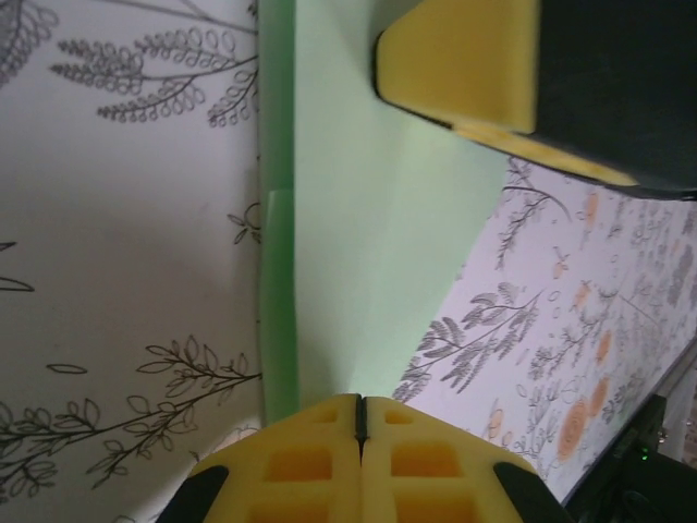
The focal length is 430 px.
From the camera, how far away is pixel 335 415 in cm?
8.1

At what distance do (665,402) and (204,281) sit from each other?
18.41 inches

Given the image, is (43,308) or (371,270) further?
(371,270)

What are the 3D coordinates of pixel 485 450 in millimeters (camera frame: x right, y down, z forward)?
(21, 30, 67)

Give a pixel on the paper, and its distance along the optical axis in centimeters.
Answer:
[370, 218], 11.1 centimeters

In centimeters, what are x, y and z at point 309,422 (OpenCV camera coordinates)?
(-0.8, 2.9, 7.8)

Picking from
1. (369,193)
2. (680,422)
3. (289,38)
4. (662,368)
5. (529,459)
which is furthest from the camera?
(680,422)

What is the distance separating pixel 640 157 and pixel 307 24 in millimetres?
71

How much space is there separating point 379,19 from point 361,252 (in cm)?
5.7

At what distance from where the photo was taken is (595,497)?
297 millimetres

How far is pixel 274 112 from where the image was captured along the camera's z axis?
3.47 inches

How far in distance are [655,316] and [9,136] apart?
0.41m

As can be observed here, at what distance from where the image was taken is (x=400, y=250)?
121 mm

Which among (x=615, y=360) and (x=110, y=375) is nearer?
(x=110, y=375)

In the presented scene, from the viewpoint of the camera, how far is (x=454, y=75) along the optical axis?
0.09m

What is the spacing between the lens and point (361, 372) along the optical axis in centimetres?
12.0

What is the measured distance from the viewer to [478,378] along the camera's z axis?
0.17 meters

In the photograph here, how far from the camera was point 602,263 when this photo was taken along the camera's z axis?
0.24m
